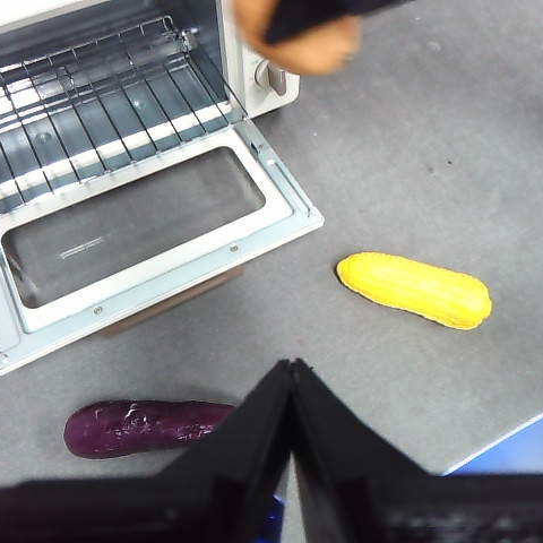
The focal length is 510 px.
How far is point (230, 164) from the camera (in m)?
0.550
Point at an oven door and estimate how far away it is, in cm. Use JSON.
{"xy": [135, 221], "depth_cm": 51.6}
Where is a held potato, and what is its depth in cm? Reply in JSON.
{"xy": [304, 37], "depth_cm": 24.6}
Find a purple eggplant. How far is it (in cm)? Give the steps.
Location: (140, 428)
Edge pixels: (147, 401), (151, 451)
Size in pixels = sqrt((151 - 147)^2 + (451 - 401)^2) = 50 px
Real size: about 3.6 cm
Distance = focal length * real size / size in pixels = 510 * 3.6 / 50 = 36.7 cm
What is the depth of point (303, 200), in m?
0.470
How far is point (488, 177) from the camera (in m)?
0.550
